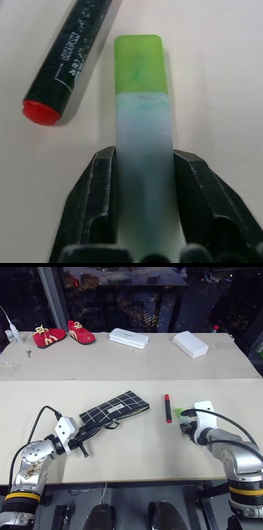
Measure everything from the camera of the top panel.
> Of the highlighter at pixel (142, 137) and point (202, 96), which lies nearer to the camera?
The highlighter at pixel (142, 137).
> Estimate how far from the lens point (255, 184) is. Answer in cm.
About 10.3 centimetres.
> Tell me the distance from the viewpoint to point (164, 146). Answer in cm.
About 8.7 centimetres.
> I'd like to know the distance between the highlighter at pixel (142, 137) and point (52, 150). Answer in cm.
About 4.7 centimetres.
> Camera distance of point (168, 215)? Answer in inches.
About 3.1 inches.
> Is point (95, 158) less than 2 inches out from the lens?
Nope.
